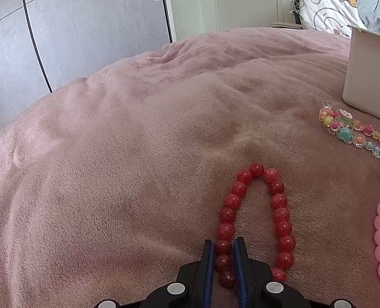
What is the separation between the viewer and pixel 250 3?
1.749 m

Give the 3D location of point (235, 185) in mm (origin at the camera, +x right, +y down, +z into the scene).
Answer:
(27, 19, 129)

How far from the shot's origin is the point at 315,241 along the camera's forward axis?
0.098 metres

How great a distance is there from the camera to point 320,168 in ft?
0.445

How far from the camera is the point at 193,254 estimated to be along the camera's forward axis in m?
0.100

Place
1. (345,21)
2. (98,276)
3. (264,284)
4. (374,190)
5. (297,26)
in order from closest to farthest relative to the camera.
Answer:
(264,284), (98,276), (374,190), (345,21), (297,26)

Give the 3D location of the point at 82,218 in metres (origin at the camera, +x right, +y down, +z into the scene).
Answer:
(-0.068, 0.037, 0.123)

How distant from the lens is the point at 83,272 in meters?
0.094

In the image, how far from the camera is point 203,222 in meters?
0.114

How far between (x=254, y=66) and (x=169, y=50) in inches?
6.72

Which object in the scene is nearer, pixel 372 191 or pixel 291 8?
pixel 372 191

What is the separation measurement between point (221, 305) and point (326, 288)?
5.2 cm

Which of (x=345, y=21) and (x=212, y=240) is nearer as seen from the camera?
(x=212, y=240)

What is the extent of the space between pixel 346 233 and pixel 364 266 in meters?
0.023

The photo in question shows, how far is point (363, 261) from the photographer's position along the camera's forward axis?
0.269 ft

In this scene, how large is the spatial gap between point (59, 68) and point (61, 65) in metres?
0.027

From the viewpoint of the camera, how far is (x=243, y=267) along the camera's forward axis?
79 millimetres

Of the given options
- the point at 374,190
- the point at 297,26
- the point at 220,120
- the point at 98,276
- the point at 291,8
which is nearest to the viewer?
the point at 98,276

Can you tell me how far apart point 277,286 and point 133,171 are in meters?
0.118

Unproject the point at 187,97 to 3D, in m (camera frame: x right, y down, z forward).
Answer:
(-0.004, -0.060, 0.233)

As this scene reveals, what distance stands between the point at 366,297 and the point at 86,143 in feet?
0.774

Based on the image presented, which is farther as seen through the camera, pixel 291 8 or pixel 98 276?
pixel 291 8

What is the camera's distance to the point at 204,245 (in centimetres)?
10.0
